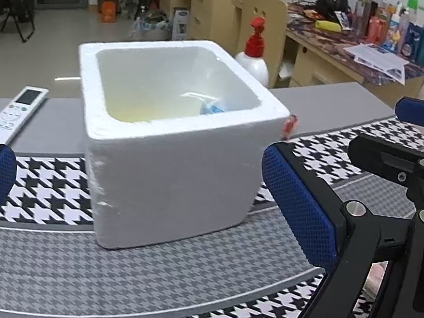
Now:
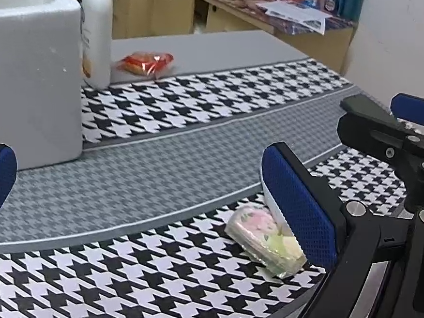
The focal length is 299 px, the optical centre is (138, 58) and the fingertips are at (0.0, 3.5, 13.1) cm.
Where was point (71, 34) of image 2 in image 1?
[278, 133]
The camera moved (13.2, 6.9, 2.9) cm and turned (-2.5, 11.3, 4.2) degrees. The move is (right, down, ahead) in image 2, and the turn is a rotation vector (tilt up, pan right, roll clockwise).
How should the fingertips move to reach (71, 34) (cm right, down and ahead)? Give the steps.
In image 1: (278, 133)
Lens distortion: too large to triangulate
Estimated depth ≈ 23.2 cm
Right of the camera = (x - centre x) × depth / focal length = (71 - 138) × 23.2 / 299 = -5.2 cm
Down from the camera = (y - centre y) × depth / focal length = (34 - 58) × 23.2 / 299 = -1.9 cm
From the fingertips = (right, down, depth) - fingertips = (-5.2, -1.9, 23.2) - (0.0, 3.5, 13.1) = (-5.2, -5.4, 10.1) cm
Between the fingers? no
